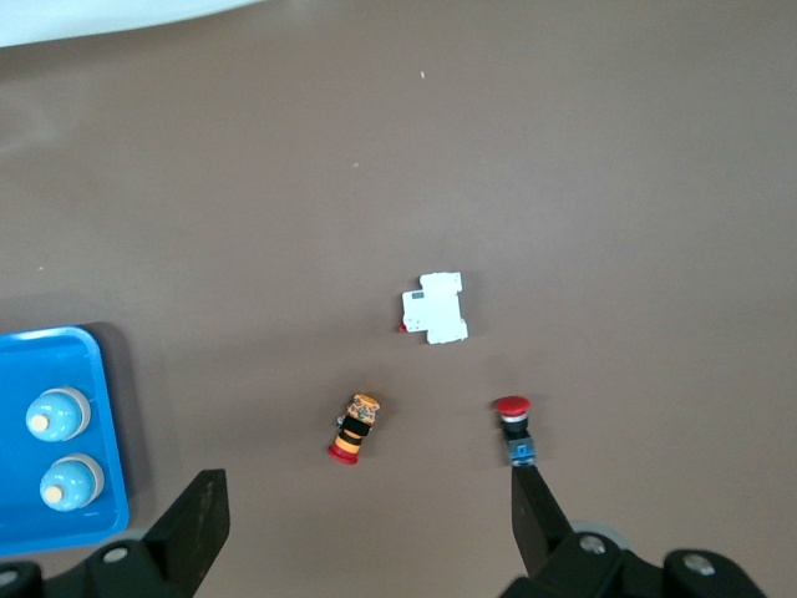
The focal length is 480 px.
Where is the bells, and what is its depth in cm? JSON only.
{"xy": [57, 415], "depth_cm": 55.7}
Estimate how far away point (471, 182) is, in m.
0.56
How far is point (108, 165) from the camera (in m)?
0.57
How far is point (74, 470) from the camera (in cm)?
56.6
